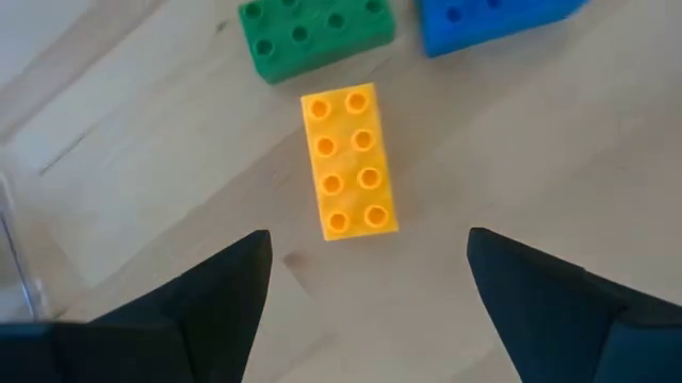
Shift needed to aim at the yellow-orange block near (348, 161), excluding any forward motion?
Adjust 0.3 in to the left and 0.6 in up.

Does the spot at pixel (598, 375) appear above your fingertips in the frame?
No.

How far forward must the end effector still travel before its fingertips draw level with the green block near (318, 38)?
It's 2.7 in.

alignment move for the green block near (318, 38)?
Roughly 0.8 in to the left and 2.5 in up.

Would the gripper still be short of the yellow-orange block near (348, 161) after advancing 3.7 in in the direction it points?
No

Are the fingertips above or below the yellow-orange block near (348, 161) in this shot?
The fingertips appear below the yellow-orange block near (348, 161) in the shot.

